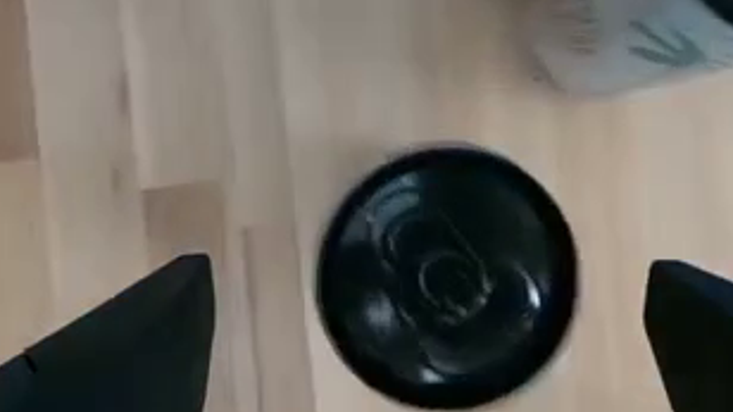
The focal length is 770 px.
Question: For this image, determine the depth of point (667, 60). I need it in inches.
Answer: 7.6 in

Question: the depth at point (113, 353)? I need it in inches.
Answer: 2.9 in

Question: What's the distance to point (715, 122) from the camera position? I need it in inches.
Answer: 12.4 in

